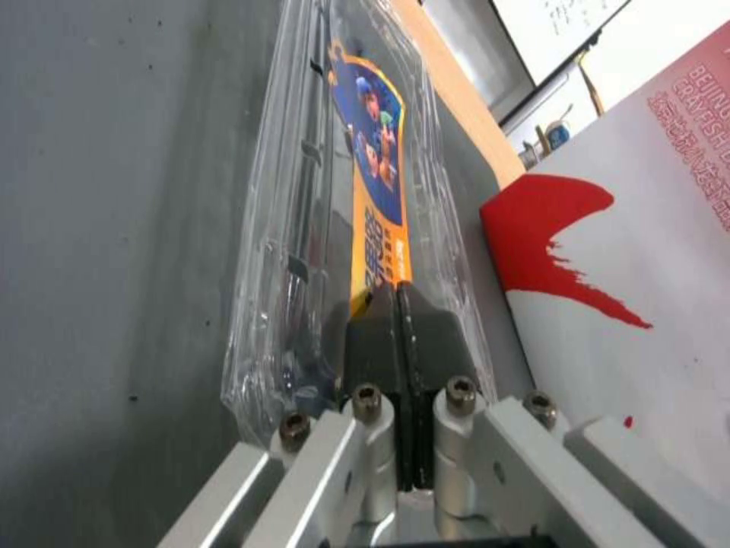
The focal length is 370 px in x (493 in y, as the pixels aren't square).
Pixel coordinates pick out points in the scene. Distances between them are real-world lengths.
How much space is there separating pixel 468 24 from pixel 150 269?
3.000 meters

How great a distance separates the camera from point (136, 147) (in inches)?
4.27

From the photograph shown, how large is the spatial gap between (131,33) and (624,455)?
0.539ft

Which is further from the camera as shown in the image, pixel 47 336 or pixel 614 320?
pixel 614 320

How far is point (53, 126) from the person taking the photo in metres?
0.093

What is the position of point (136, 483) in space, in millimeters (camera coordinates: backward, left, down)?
(-79, 49, 33)

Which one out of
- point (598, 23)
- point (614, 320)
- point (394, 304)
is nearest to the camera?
point (394, 304)

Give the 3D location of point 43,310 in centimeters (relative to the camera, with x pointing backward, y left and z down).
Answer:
(-7.7, 6.8, 0.5)

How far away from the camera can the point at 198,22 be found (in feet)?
0.494

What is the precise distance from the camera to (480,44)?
9.049ft

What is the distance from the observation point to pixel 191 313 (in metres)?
0.102

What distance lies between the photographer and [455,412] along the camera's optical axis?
0.093 meters

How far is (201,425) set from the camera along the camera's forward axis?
0.094m

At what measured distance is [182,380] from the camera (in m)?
0.094

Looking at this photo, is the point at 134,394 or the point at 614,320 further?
the point at 614,320

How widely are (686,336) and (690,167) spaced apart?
0.083 m

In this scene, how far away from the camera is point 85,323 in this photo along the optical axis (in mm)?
82

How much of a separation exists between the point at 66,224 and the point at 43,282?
1.3 cm

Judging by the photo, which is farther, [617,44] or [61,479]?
[617,44]

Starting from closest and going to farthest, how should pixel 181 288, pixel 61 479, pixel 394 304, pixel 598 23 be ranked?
pixel 61 479
pixel 181 288
pixel 394 304
pixel 598 23

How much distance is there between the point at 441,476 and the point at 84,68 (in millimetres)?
132

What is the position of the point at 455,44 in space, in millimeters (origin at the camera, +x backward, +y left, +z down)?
(-2727, -671, -1289)
